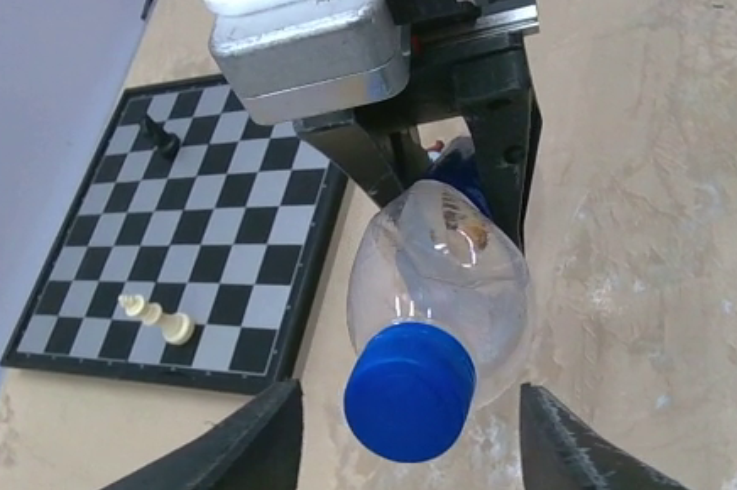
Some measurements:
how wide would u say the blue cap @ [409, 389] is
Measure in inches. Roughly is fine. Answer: 1 in
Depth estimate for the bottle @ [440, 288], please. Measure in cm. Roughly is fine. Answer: 19 cm
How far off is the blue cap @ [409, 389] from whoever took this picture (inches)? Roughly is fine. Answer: 6 in
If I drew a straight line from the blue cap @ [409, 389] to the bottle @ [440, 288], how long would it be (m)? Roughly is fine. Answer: 0.04 m
